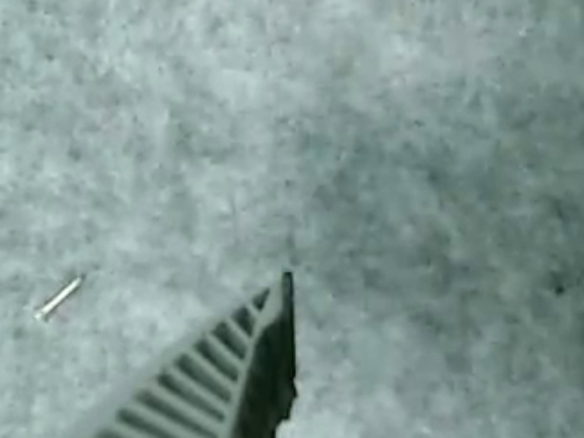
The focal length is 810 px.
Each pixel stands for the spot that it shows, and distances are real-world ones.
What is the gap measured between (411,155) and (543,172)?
0.074 feet

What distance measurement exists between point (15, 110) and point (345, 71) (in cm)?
5.5

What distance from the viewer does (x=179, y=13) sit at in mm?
137

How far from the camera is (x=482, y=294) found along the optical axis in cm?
13.8

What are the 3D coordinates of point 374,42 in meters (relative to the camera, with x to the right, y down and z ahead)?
(0.014, -0.030, 0.134)

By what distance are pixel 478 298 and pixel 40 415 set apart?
0.077 meters

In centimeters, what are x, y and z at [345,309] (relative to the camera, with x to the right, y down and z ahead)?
(0.9, 1.5, 14.0)

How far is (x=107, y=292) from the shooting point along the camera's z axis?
0.469 ft

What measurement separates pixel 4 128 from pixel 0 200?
1.2 cm

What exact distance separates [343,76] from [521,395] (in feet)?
0.206

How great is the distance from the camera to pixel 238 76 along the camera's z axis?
0.137m

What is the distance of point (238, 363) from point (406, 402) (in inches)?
1.79

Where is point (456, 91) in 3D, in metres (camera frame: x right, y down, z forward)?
(0.028, -0.022, 0.134)

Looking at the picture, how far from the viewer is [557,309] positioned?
0.137 metres

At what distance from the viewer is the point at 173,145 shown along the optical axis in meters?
0.139

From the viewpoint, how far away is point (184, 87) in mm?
138

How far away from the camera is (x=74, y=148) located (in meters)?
0.141

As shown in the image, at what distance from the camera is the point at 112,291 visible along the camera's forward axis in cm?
14.3
